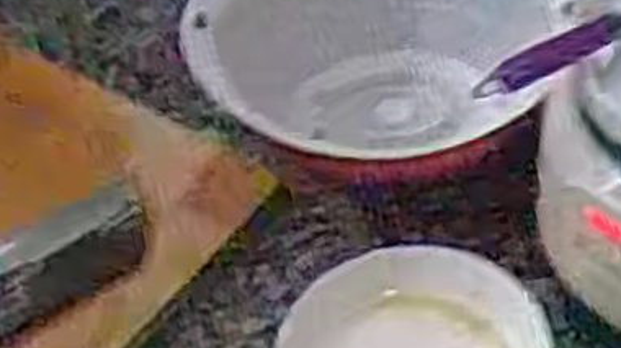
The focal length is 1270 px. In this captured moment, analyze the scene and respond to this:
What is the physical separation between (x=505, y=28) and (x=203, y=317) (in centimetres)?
31.3

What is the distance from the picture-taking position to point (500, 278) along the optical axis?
83.1cm

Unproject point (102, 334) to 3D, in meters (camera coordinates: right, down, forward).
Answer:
(-0.138, 0.107, 0.868)

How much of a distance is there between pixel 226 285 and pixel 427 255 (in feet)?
0.463

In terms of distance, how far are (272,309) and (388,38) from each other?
0.909 ft

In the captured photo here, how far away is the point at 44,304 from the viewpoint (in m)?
0.894

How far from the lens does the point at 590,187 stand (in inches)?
28.52

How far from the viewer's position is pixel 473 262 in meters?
0.840

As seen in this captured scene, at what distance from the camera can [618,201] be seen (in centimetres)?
71.8

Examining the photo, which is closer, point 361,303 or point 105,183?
point 361,303

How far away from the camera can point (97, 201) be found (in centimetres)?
93.7

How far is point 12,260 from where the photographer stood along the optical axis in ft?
3.039

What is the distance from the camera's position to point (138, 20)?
106.4cm

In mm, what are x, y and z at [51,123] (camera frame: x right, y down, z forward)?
(-191, -38, 966)

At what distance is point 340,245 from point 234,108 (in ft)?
0.462

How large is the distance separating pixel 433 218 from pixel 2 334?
0.297m

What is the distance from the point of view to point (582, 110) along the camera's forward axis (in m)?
0.743

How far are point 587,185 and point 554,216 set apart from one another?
0.037 meters

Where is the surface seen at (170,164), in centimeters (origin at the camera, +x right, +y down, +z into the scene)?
(-10.1, -0.7, 93.8)

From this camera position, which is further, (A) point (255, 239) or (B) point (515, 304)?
(A) point (255, 239)

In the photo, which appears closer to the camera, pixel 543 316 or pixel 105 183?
pixel 543 316
